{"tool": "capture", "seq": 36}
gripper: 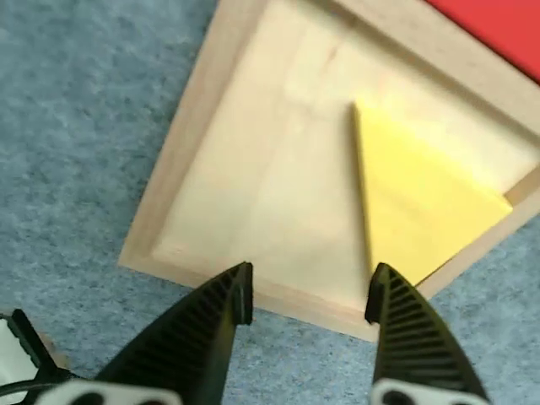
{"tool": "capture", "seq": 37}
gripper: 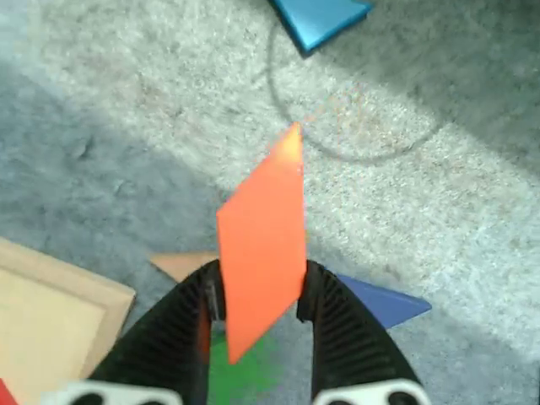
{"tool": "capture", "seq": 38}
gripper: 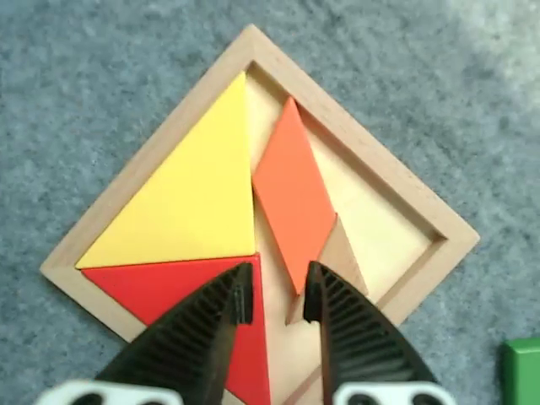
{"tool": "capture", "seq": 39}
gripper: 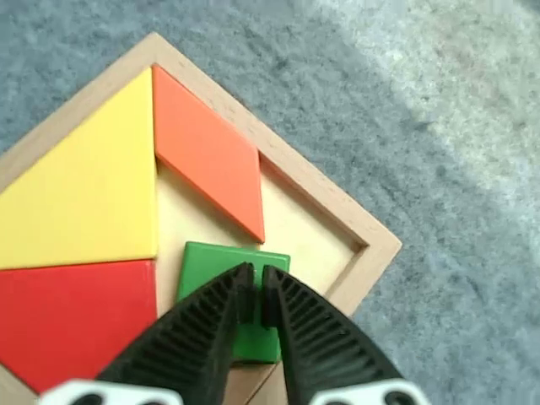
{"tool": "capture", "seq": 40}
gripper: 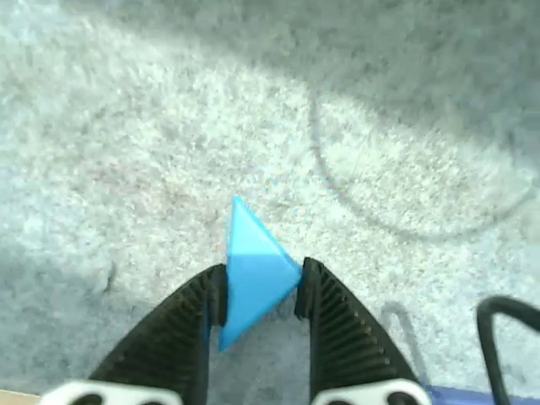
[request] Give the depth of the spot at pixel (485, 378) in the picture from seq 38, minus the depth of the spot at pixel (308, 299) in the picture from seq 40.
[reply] 2.1 inches
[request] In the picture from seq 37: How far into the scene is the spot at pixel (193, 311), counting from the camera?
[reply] 3.9 inches
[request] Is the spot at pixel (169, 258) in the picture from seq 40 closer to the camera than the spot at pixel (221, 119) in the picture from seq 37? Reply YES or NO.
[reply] YES
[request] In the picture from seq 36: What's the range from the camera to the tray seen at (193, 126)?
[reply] 4.3 inches
